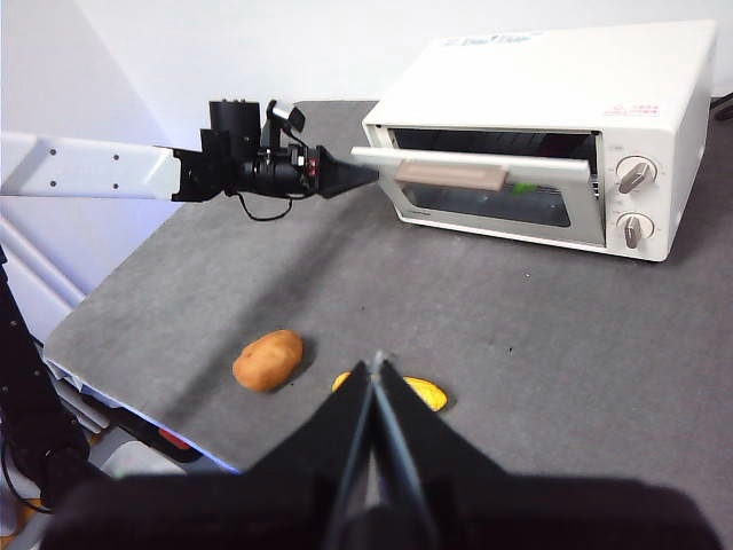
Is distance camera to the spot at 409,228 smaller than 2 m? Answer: Yes.
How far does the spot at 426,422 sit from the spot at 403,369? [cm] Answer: 54.2
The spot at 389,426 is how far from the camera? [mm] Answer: 97
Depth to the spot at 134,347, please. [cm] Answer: 81.6
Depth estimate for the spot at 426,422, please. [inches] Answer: 3.8
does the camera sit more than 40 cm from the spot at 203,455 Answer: Yes.
